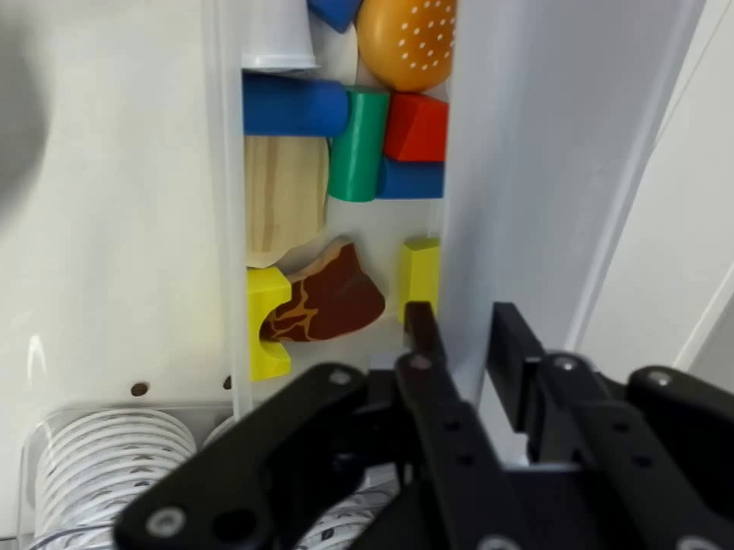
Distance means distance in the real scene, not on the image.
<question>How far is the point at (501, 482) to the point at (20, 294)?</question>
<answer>My estimate is 0.28 m.</answer>
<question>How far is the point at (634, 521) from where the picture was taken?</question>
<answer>0.08 m or so.</answer>
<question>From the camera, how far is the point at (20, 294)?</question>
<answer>Roughly 0.28 m from the viewpoint.</answer>
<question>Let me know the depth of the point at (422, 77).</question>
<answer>Roughly 0.29 m.</answer>
